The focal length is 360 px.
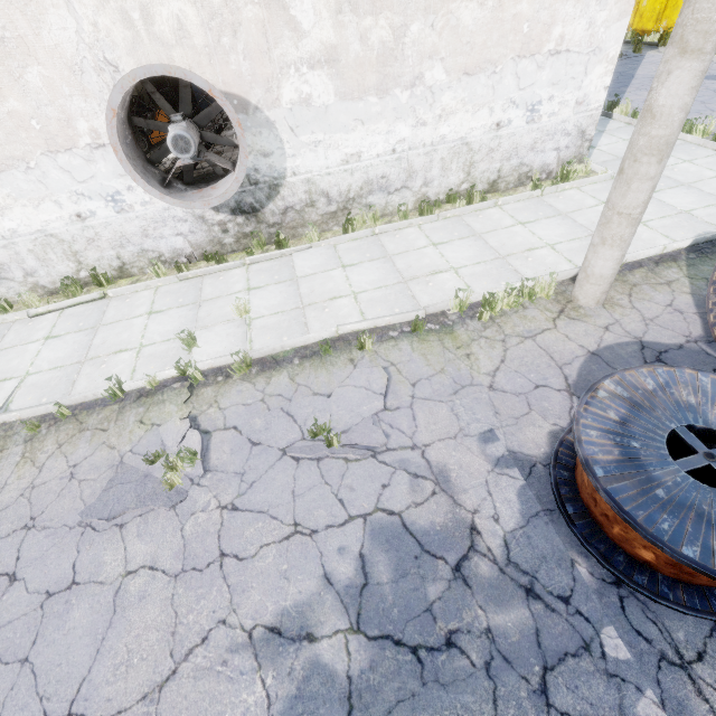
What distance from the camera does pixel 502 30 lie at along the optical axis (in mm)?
6754

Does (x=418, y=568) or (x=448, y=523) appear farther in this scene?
(x=448, y=523)

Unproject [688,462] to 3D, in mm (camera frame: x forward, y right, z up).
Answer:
(3068, 2833, -897)

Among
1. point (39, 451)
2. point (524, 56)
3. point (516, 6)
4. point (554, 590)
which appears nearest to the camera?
point (554, 590)

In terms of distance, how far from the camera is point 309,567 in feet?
12.0

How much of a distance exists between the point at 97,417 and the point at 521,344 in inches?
256

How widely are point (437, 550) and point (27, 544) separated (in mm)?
4715

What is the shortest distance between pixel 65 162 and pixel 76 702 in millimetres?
7985

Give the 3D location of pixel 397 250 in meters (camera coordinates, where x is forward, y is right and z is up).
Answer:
(7.67, 0.85, 2.31)

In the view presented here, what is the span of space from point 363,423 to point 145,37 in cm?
699

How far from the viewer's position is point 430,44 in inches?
261

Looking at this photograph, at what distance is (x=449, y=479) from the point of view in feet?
13.5

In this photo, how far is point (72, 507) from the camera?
175 inches

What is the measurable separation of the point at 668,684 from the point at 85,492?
20.3 ft

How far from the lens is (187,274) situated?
7.84 metres

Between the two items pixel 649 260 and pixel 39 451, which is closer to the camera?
pixel 39 451

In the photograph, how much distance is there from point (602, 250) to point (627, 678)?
4.86m

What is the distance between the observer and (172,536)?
4043 millimetres

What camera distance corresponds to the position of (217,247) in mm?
8297

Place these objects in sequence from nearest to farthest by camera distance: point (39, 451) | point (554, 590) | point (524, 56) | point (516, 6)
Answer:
point (554, 590) → point (39, 451) → point (516, 6) → point (524, 56)

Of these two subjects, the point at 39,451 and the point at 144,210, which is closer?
the point at 39,451

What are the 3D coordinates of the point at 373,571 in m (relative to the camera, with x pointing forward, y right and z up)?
(3.56, 0.15, -2.12)

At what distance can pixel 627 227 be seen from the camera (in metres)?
4.77
